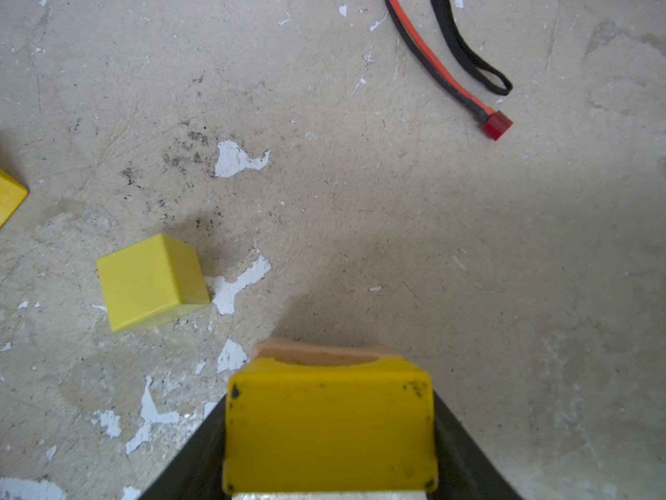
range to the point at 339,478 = 7.0 cm.
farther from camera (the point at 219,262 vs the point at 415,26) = The point at 415,26.
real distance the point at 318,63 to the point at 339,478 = 18.4 cm.
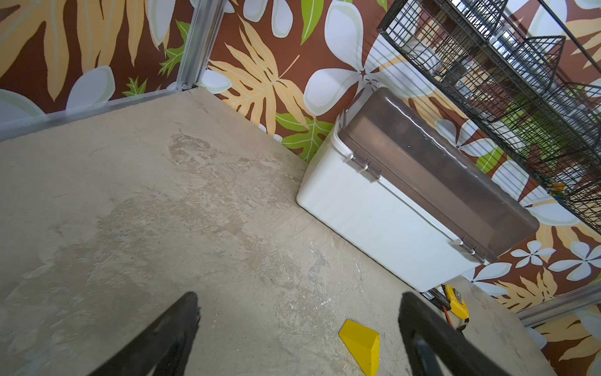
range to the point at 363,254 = 39.9 cm.
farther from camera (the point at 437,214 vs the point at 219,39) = The point at 219,39.
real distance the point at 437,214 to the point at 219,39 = 53.7 cm.
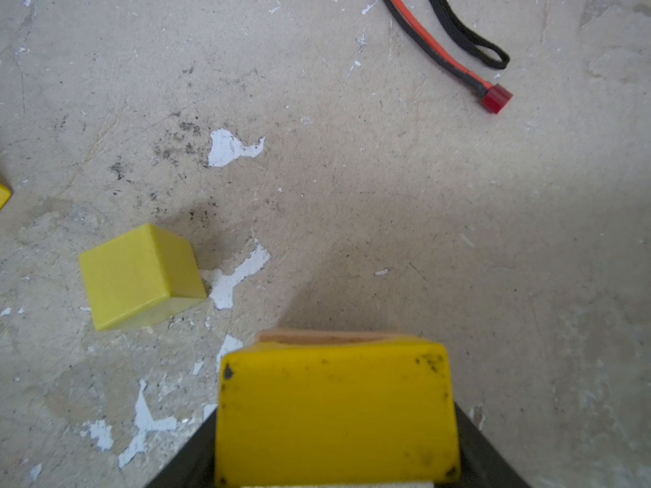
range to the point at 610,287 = 12.4 cm.
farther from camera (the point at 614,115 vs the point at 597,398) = The point at 614,115.
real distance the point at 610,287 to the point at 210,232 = 19.4 cm.
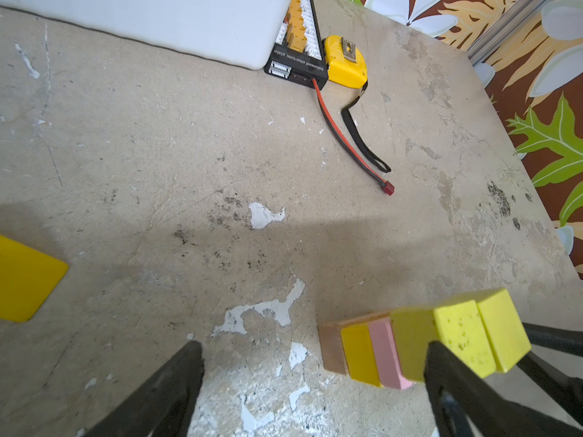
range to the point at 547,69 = 45.6 cm.
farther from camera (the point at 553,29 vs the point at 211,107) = The point at 553,29.
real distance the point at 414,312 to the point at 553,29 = 69.9 cm.
